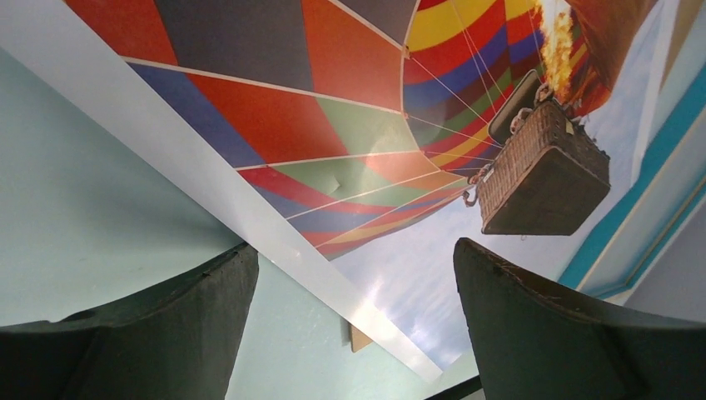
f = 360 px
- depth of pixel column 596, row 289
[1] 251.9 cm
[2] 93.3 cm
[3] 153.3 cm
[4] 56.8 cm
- [4]
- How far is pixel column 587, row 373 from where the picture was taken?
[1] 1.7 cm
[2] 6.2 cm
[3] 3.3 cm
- [2]
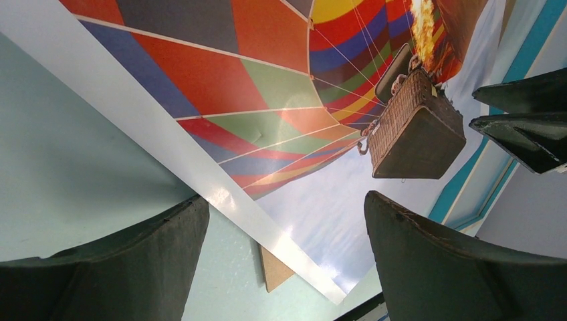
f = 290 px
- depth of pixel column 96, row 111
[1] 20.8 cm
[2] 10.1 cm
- [2]
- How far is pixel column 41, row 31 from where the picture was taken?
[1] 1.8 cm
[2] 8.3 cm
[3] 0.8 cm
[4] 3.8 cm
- [2]
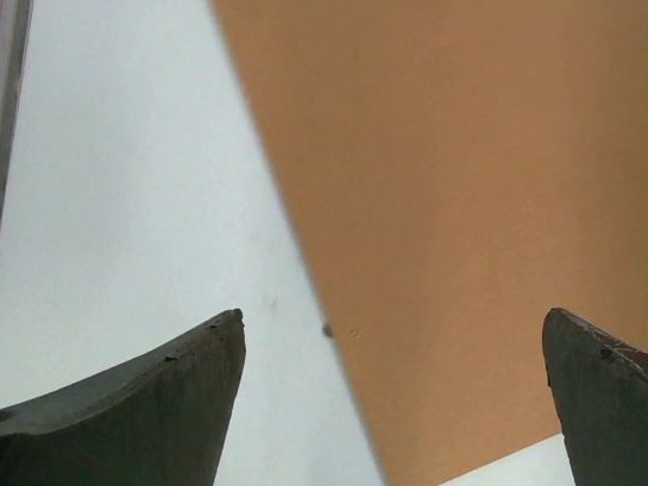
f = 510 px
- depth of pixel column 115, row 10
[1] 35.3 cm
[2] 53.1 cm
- [1]
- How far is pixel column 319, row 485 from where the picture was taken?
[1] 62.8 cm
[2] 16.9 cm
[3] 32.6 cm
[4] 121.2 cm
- [3]
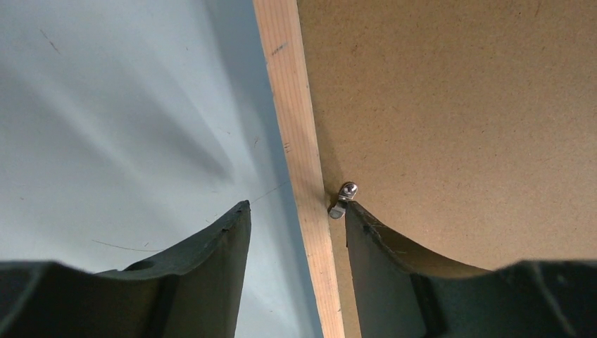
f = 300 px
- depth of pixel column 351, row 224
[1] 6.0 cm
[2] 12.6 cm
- [2]
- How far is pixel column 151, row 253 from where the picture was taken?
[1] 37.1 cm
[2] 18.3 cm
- [2]
